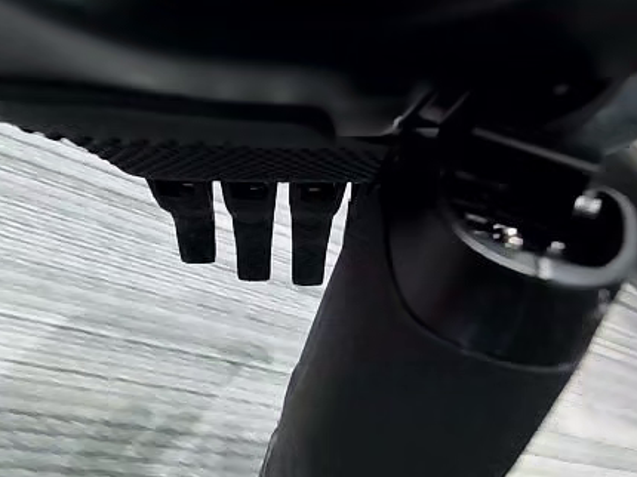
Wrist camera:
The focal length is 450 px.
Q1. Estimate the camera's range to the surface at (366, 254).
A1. That's 6.2 cm.

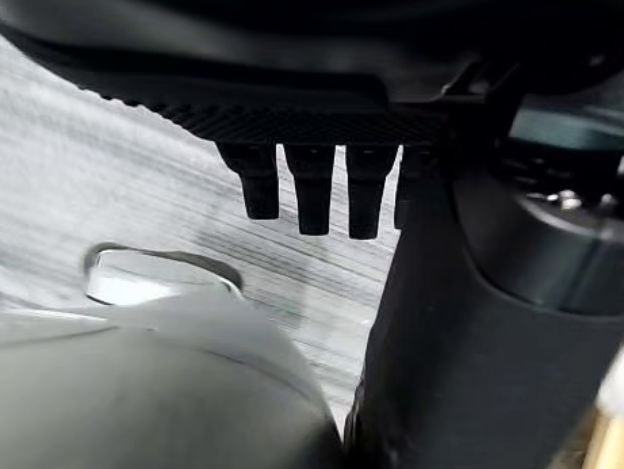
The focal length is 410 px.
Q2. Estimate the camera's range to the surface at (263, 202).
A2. That's 17.6 cm.

